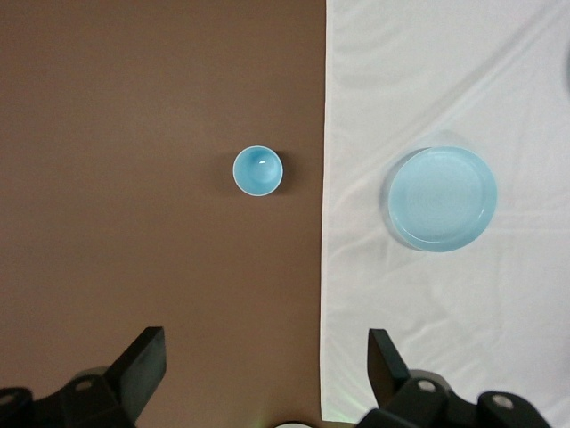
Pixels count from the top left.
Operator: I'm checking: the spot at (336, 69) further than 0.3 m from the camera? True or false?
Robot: true
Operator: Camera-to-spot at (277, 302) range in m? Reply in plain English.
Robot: Depth: 0.648 m.
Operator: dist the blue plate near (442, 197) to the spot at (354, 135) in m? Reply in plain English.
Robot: Straight line: 0.187 m.
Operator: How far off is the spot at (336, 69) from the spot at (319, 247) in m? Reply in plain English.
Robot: Somewhere around 0.306 m.
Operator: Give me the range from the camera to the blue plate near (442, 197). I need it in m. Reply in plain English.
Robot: Approximately 0.597 m.
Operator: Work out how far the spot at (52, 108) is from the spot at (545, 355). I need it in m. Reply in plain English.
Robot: roughly 1.006 m
